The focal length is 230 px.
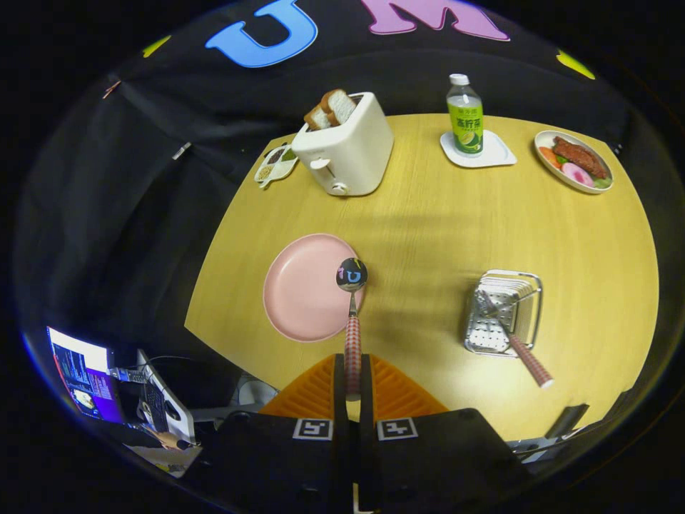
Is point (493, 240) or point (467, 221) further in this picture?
point (467, 221)

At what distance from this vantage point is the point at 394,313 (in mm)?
338

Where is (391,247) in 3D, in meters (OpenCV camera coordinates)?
(0.082, -0.019, 0.385)

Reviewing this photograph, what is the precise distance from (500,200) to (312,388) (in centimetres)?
41.0

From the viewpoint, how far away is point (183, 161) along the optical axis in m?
0.801

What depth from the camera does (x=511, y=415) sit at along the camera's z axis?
0.183 meters

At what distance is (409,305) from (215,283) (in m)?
0.496

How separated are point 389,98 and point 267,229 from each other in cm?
55.6

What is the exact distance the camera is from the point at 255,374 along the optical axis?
0.409 metres

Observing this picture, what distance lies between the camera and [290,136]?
0.754 meters

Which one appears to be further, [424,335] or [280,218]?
[280,218]

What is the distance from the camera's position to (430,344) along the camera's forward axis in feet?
0.962

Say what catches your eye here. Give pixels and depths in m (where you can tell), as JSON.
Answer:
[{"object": "spoon", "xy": [351, 285]}, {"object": "wire cutlery holder", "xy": [503, 310]}, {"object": "pink plate", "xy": [303, 288], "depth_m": 0.420}]

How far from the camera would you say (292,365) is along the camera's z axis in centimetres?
37.9

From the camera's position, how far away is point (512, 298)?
25.6 cm

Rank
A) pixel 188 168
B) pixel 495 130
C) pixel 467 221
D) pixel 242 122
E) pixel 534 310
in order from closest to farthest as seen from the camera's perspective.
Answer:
pixel 534 310, pixel 467 221, pixel 495 130, pixel 242 122, pixel 188 168

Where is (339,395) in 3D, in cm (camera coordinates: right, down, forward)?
(-0.2, 7.1, 8.8)

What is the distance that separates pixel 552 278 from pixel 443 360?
215mm
